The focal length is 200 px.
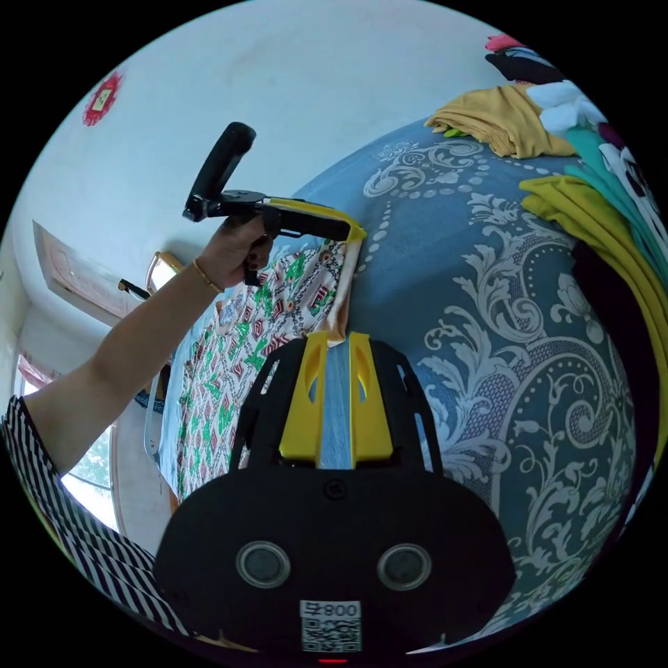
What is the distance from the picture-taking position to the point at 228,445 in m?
0.30

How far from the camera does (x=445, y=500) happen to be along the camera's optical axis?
1.54 inches

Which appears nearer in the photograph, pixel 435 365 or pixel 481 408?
pixel 481 408

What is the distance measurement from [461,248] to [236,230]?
0.26 meters

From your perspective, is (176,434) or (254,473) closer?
(254,473)

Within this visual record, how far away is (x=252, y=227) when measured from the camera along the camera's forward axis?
0.20m

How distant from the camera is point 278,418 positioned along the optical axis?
6.9 centimetres

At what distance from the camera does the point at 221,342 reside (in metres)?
0.50

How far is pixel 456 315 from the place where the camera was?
149 mm

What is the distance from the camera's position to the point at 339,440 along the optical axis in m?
0.18

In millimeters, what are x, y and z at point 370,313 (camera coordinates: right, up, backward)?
(41, 29, -211)

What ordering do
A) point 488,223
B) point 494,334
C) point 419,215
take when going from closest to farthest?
point 494,334, point 488,223, point 419,215

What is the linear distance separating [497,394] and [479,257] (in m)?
0.13

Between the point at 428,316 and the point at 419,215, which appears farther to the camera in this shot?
the point at 419,215

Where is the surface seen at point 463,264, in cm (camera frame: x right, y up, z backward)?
(12.6, 7.3, -15.7)

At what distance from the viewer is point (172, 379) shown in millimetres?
867

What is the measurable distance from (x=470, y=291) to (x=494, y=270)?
33 mm

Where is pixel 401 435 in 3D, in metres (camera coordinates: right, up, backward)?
(0.025, -0.035, -0.063)

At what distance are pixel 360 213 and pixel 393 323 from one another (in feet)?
0.77

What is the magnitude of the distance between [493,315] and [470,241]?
0.288 ft

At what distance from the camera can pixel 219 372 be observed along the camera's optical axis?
437 millimetres

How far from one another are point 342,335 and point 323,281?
0.358 ft

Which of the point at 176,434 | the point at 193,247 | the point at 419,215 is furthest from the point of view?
the point at 193,247
